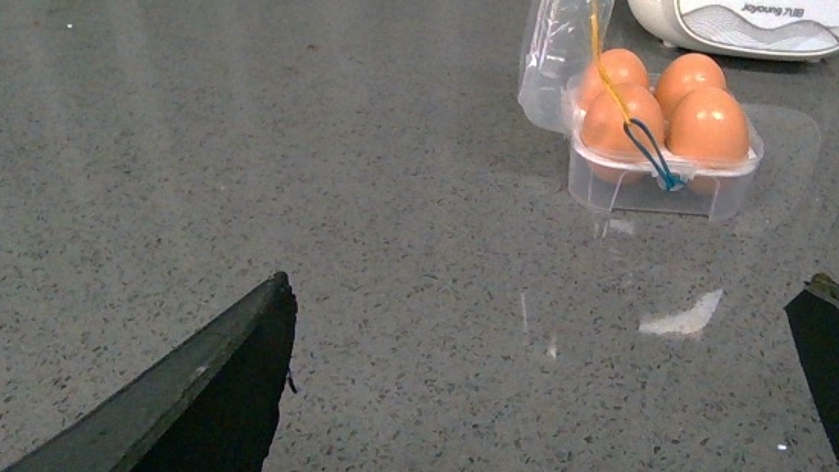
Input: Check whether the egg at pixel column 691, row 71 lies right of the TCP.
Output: Yes
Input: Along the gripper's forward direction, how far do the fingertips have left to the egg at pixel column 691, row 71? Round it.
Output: About 25cm
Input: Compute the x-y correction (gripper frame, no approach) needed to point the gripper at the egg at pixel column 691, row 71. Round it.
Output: 11cm to the right and 6cm down
